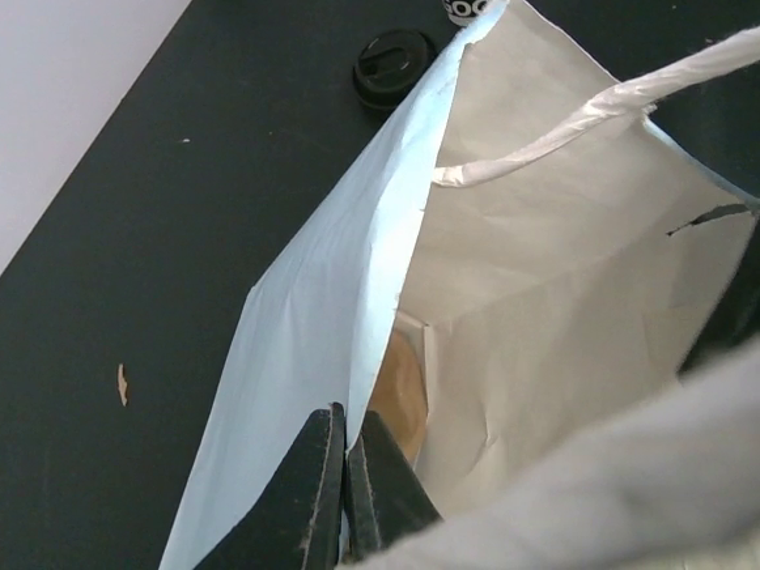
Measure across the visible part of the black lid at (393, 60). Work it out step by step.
True size ~ 8.1 cm
Edge pixels: (362, 101), (416, 32)
Size in the image = sqrt((416 - 362)**2 + (101 - 32)**2) = 88 px
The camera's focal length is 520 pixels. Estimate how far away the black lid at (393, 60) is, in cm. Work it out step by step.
Depth = focal length * true size / size in the image = 520 * 8.1 / 88 = 47.9 cm
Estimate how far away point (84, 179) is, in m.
0.618
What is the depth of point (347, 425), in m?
0.084
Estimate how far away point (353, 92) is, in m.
0.538
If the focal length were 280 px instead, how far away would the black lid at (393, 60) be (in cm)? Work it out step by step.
Depth = focal length * true size / size in the image = 280 * 8.1 / 88 = 25.8 cm
